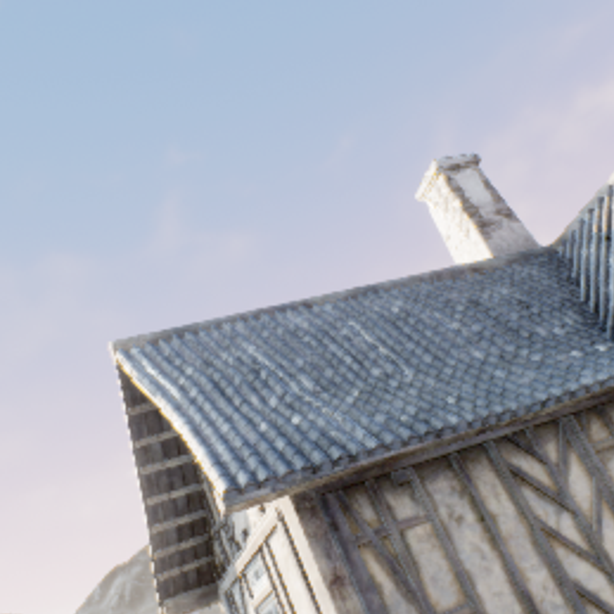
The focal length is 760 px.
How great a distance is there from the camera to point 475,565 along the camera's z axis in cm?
717

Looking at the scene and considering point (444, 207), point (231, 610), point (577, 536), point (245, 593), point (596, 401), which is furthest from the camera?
point (444, 207)

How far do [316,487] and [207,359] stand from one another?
2.75 metres

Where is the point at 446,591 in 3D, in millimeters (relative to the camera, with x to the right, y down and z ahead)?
(1248, 2614, 6954)

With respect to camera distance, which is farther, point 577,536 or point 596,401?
point 596,401

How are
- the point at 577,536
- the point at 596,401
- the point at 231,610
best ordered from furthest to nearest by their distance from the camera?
the point at 231,610 > the point at 596,401 > the point at 577,536

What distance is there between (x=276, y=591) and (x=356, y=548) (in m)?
1.54

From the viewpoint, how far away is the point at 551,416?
8.29 m

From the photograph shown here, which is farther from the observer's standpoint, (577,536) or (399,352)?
(399,352)

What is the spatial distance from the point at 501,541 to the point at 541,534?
0.45 m

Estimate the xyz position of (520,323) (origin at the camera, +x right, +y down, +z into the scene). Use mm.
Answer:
(2736, 251, 10109)

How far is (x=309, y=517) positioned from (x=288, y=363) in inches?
95.4

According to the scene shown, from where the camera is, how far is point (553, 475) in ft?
25.9

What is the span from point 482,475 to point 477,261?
5.08m

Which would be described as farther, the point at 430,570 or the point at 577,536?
the point at 577,536

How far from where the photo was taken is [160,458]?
10.1 m

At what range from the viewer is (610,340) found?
9.38m

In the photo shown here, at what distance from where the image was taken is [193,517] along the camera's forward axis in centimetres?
1031

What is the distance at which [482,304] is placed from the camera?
10717 mm

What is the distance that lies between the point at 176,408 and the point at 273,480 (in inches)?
71.4

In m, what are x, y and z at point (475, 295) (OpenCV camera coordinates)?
(2.33, -0.13, 10.94)

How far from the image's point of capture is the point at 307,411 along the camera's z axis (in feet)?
25.6

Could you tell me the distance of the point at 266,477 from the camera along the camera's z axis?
6550 millimetres
